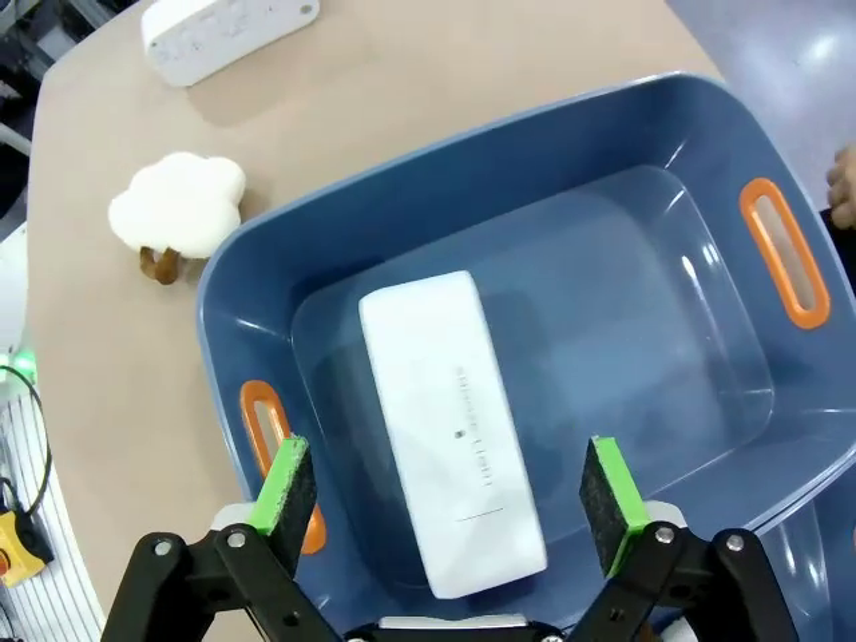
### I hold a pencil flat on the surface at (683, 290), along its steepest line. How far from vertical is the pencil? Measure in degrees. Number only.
88

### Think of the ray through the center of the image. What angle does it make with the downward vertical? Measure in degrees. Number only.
13

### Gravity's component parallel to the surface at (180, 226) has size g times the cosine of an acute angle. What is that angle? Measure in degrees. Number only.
70

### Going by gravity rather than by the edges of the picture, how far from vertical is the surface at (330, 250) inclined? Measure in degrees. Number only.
4

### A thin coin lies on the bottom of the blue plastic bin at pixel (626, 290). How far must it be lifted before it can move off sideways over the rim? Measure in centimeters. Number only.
8.7

